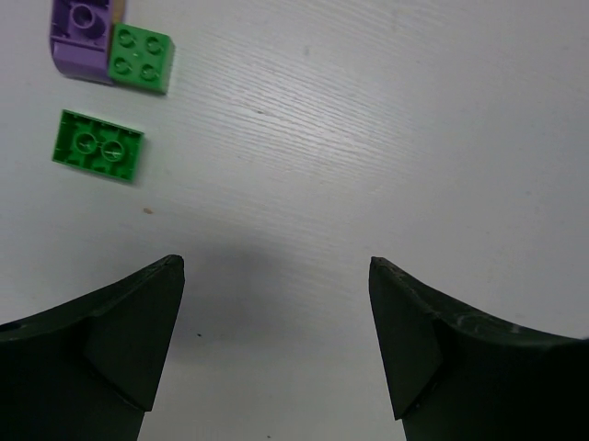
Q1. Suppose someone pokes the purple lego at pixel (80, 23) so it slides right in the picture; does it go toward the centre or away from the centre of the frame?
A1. toward the centre

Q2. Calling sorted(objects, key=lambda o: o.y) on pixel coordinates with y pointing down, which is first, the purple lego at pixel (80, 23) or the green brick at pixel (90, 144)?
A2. the purple lego

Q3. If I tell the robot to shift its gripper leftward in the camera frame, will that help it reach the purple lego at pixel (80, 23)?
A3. yes

